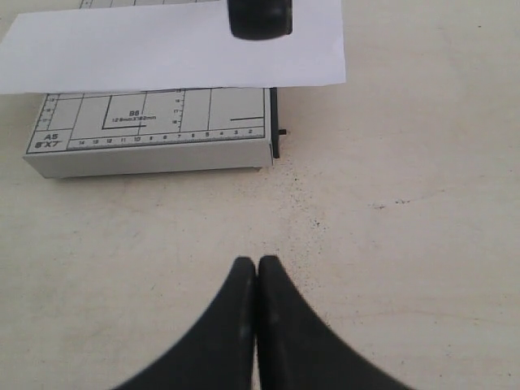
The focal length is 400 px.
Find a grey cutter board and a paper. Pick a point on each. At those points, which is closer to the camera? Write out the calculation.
Grey cutter board: at (175, 130), depth ≈ 28.5 cm
Paper: at (143, 48), depth ≈ 33.7 cm
Comparison: 28.5 < 33.7
Answer: grey cutter board
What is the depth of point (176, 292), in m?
0.260
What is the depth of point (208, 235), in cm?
27.9
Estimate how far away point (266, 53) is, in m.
0.316
